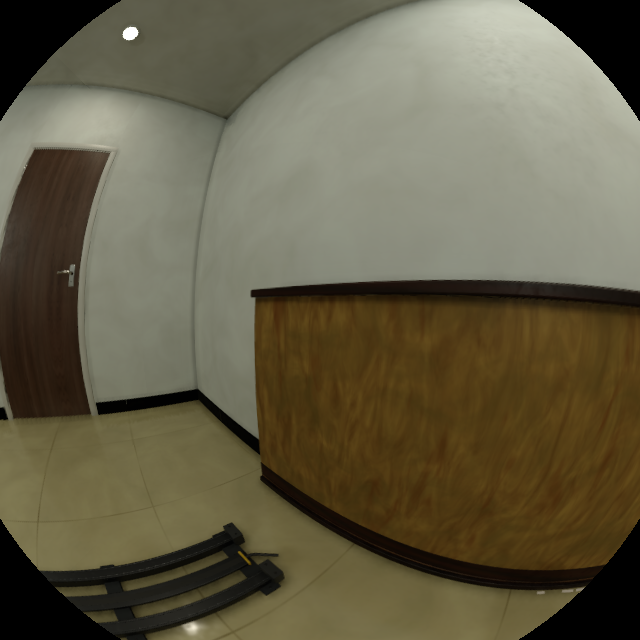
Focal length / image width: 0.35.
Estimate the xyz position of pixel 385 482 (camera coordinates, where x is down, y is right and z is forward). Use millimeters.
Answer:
(424, 171, 470)

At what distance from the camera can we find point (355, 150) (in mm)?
645

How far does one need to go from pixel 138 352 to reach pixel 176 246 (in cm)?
86.7

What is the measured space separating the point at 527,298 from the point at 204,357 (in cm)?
176.4

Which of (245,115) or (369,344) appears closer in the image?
(369,344)

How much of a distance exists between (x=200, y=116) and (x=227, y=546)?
117.42 inches

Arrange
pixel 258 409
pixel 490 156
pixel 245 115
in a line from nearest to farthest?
pixel 490 156, pixel 258 409, pixel 245 115

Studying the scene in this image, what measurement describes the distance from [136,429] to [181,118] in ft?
8.431

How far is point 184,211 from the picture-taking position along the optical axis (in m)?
1.478

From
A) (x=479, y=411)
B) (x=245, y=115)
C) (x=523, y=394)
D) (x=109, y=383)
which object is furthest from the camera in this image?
(x=245, y=115)

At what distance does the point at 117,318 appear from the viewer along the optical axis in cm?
116.3

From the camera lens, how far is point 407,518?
0.416 m

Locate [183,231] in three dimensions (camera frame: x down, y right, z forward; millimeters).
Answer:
(-712, -1098, 1502)

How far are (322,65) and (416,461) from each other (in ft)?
6.098

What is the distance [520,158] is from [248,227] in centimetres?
118.1

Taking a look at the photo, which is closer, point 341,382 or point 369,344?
point 369,344

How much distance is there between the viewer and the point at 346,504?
54.9 cm

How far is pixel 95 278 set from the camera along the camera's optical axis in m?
1.005

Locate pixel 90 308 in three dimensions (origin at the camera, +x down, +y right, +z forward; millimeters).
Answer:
(-79, -1585, 992)

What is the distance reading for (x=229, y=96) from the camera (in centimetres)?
122.8

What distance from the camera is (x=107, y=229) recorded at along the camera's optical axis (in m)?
1.020

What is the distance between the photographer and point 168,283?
1462 millimetres

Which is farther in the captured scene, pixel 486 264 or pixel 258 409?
pixel 258 409
